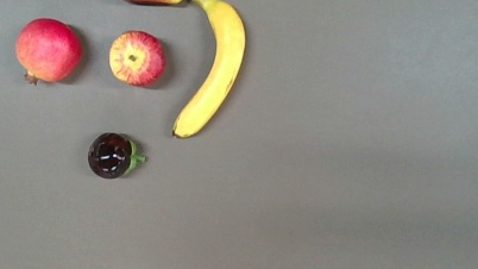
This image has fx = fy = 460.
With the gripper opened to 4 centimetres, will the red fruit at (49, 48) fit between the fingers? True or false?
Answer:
false
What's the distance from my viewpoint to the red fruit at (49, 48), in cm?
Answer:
Roughly 56.7 centimetres.
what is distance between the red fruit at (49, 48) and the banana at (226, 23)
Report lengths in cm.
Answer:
22.3 centimetres
